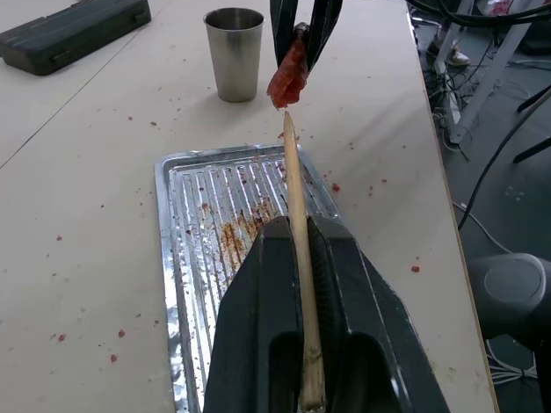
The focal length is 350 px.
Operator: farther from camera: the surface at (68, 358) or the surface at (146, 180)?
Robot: the surface at (146, 180)
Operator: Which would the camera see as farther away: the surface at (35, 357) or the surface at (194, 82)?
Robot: the surface at (194, 82)
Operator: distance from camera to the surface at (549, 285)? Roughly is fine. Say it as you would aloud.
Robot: thirty-eight centimetres
